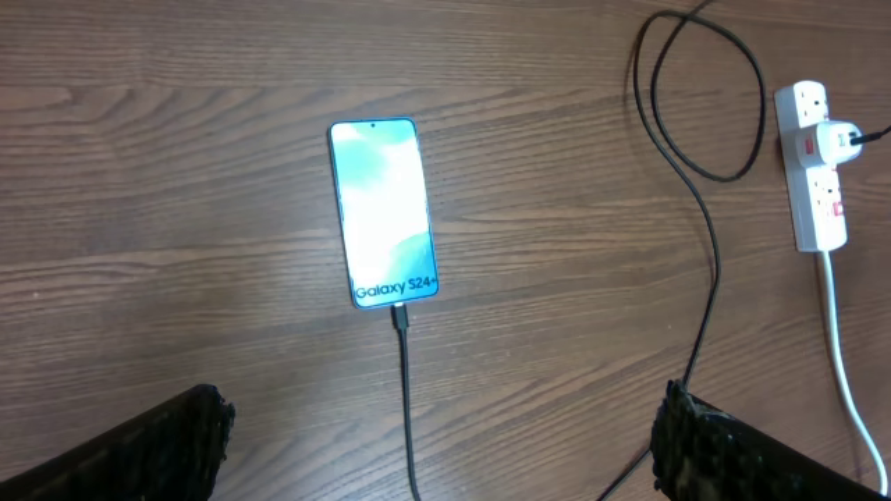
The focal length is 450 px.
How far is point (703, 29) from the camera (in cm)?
52.4
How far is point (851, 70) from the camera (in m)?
0.608
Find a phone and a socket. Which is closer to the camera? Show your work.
Phone: at (376, 148), depth ~ 38.5 cm
Socket: at (799, 99), depth ~ 53.6 cm
Compare the depths: 38.5 < 53.6
Closer: phone
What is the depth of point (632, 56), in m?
0.488
